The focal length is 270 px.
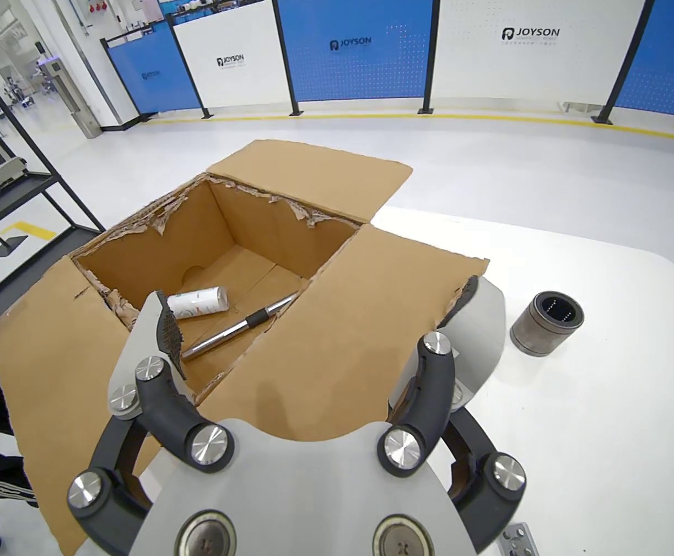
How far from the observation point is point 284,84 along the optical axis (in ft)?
8.71

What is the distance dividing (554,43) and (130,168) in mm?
3771

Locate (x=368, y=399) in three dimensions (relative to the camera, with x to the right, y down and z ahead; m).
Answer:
(0.019, 0.083, 0.184)

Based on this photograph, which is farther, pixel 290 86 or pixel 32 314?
pixel 290 86

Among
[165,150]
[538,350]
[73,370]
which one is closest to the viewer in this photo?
[73,370]

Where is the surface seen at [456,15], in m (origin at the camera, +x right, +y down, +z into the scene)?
(0.908, -1.973, 1.878)

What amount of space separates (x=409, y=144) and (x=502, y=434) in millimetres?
2183

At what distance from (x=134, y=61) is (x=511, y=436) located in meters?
4.76

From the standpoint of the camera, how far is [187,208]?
1.366 feet

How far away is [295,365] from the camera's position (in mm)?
201

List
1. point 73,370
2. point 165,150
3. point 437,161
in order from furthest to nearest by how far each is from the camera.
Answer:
1. point 165,150
2. point 437,161
3. point 73,370

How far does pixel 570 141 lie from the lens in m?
1.89

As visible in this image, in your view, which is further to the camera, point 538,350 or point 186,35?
point 186,35

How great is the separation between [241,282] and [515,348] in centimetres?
42.5

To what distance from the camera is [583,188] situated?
5.111ft

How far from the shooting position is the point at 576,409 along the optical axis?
0.31 meters

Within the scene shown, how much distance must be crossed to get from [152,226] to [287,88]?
2987 mm

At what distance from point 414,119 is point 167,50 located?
292.2 cm

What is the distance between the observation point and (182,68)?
9.281 feet

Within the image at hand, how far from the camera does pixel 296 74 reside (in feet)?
8.37

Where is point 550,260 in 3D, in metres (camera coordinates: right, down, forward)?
(0.346, -0.026, 0.445)

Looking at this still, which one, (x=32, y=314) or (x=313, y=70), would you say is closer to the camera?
(x=32, y=314)

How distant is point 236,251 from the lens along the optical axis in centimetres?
51.2
